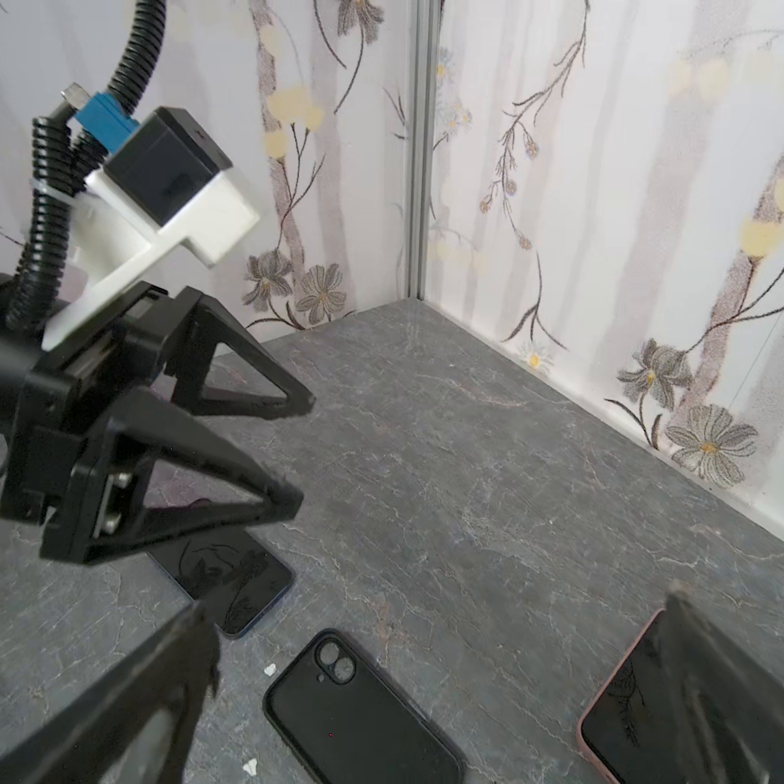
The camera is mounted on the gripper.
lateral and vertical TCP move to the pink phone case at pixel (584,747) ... 12 cm right, 30 cm down.
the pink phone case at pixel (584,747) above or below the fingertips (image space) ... Below.
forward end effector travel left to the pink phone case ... 12 cm.
